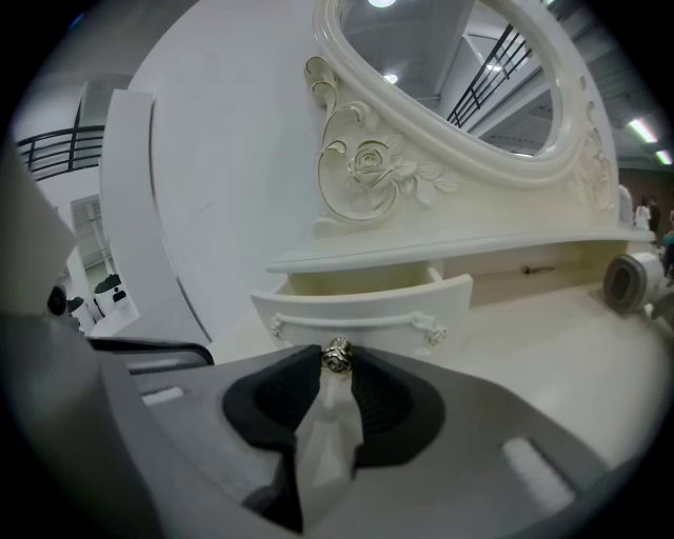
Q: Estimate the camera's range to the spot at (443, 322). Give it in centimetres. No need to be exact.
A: Close to 10 centimetres.
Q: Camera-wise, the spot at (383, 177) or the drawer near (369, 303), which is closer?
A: The drawer near (369, 303) is nearer the lens.
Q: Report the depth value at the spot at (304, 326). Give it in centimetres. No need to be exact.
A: About 12 centimetres from the camera.
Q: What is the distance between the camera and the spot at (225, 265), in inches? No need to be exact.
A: 17 inches from the camera.
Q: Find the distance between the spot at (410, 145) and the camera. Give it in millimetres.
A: 181 millimetres from the camera.
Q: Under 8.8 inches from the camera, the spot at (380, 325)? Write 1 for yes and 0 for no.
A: 1
